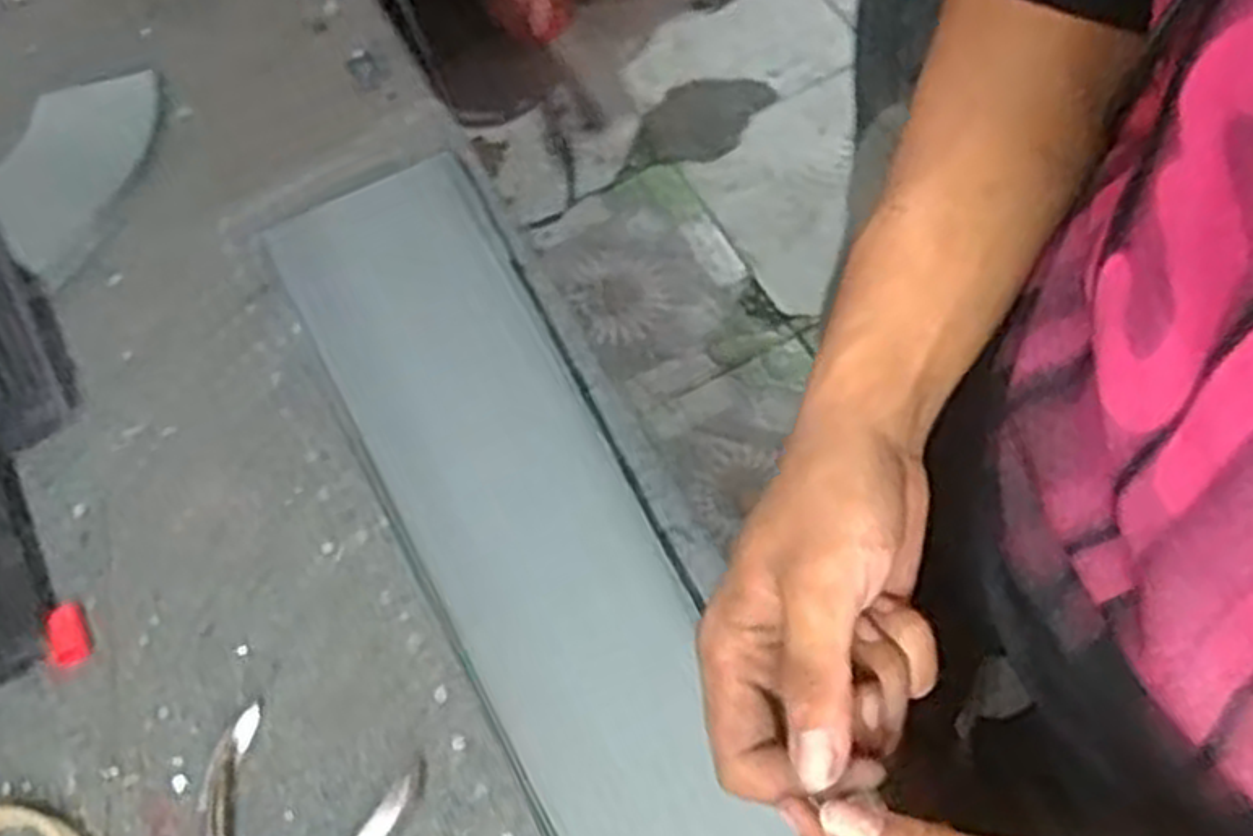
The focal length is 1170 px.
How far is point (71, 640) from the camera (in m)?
0.59
